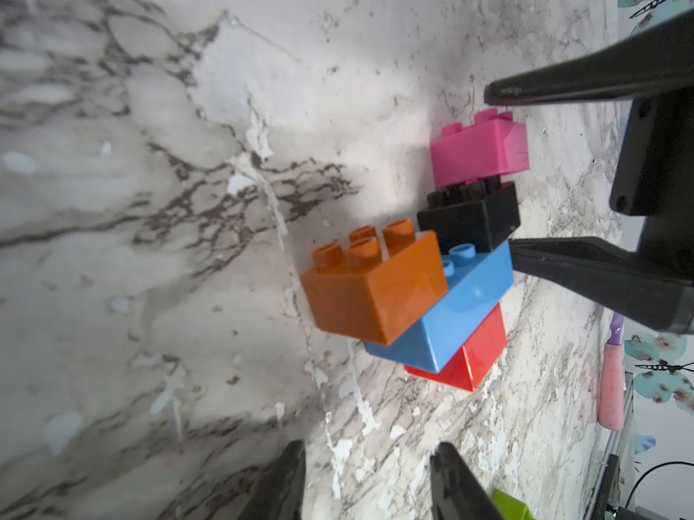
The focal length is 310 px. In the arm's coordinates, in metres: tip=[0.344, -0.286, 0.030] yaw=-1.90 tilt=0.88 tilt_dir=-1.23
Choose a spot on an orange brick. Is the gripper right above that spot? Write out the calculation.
Orange brick: at (374, 290)
Spot straight below the gripper: (333, 434)
Gap right in the image ≈ -0.012 m (measured in the arm's xy plane; from this camera angle, the point appears right of the landing spot)
Gap up in the image ≈ 0.047 m
Image right, in the arm's axes = (cos(yaw), sin(yaw)) = (cos(-1.90), sin(-1.90)) = (-0.323, -0.946)
Image up, in the arm's axes = (-sin(yaw), cos(yaw)) = (0.946, -0.323)
Move = gap right * image right + gap up * image up = -0.012 * (-0.323, -0.946) + 0.047 * (0.946, -0.323) = (0.048, -0.004) m
New position = tip + move = (0.344, -0.286) + (0.048, -0.004) = (0.392, -0.290) m
Distance to move = sqrt(0.048^2 + (-0.004)^2) = 0.048 m
Lined up (within 0.02 m)? 0.048 >= 0.02, so no
